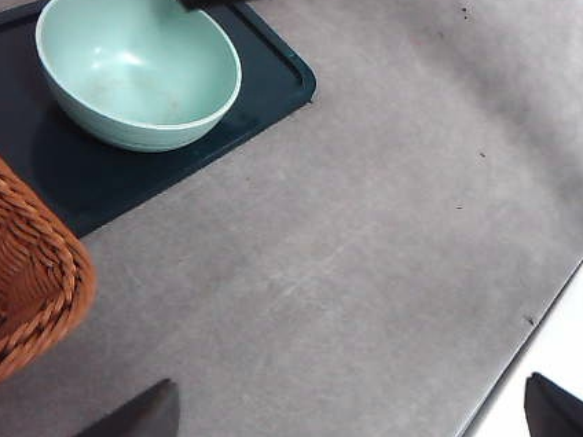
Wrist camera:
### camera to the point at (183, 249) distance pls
Roughly 40.6 cm from the viewpoint.

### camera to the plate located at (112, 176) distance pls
Roughly 41.4 cm from the viewpoint.

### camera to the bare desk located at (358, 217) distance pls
Roughly 46.7 cm from the viewpoint.

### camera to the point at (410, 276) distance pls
Roughly 45.4 cm from the viewpoint.

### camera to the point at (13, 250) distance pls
Roughly 32.8 cm from the viewpoint.

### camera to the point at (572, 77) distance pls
Roughly 66.9 cm from the viewpoint.

